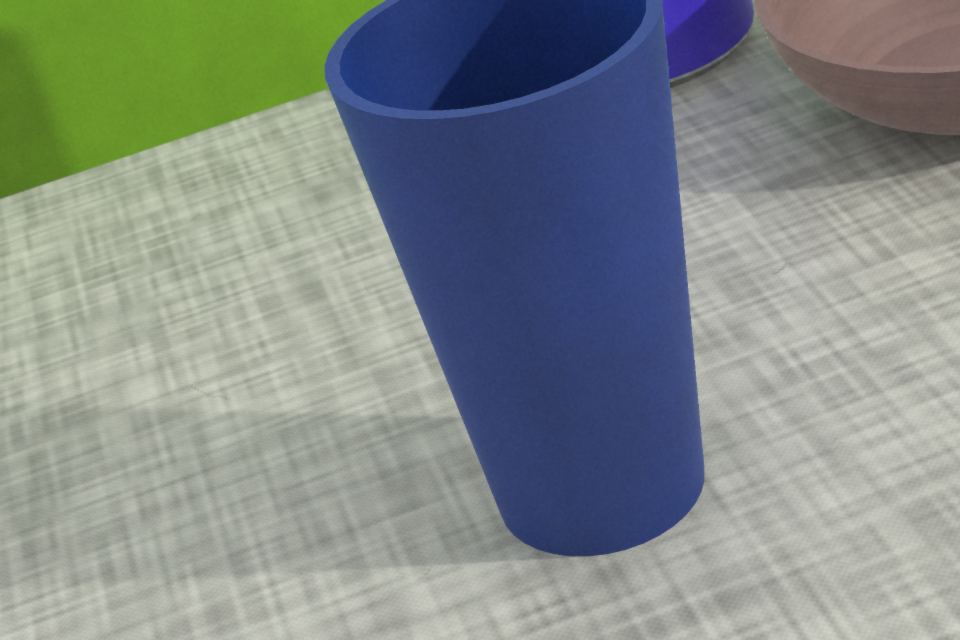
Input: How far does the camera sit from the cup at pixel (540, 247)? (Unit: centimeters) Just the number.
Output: 37.4
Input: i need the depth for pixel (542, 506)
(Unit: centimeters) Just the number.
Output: 41.9
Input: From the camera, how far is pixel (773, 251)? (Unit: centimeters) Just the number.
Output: 50.6
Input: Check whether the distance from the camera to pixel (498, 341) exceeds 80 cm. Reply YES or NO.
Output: NO
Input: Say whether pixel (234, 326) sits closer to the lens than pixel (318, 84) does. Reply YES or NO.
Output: YES
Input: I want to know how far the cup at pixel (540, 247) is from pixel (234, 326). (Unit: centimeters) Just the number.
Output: 17.8
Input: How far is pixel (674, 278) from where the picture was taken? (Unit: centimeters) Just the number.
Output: 39.9
